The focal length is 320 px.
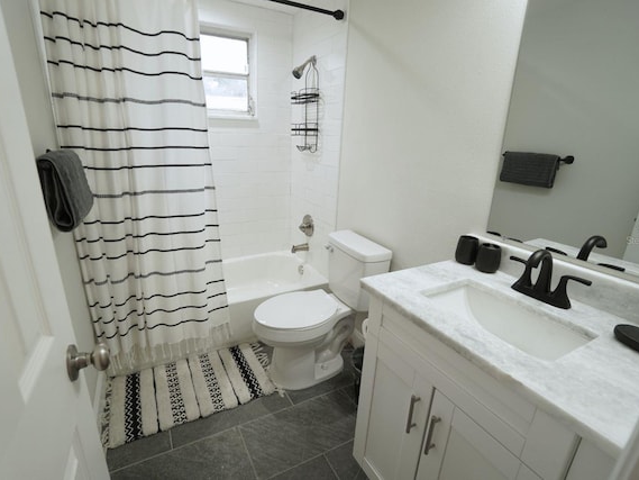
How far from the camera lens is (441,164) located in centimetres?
149

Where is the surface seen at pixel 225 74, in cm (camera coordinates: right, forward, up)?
(-76, 260, 134)

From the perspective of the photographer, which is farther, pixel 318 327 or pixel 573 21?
pixel 318 327

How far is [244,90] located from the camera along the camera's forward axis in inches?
107

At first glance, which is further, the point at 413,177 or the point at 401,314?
the point at 413,177

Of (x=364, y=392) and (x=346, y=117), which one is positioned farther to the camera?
(x=346, y=117)

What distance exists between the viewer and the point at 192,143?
5.64 feet

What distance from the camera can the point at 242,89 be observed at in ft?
8.87

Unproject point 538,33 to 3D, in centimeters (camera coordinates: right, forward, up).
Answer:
(75, 113, 71)

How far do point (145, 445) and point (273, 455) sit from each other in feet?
2.05

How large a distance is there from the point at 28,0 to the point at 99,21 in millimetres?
242

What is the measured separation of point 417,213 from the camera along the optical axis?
1.66 m

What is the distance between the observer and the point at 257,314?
6.00 ft

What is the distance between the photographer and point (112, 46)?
4.89 feet

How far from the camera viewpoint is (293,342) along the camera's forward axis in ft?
5.70

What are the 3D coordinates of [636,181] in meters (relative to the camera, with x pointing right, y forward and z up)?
(0.95, 0.99, 0.17)

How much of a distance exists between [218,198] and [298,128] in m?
0.89

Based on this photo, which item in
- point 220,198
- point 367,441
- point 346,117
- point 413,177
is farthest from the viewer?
point 220,198

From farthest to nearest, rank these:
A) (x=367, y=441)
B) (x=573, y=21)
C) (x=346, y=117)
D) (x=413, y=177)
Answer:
(x=346, y=117)
(x=413, y=177)
(x=367, y=441)
(x=573, y=21)

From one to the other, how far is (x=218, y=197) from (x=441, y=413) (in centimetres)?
232

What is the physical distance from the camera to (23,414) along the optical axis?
434mm

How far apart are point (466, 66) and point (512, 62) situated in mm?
187

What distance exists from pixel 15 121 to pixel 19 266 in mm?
247
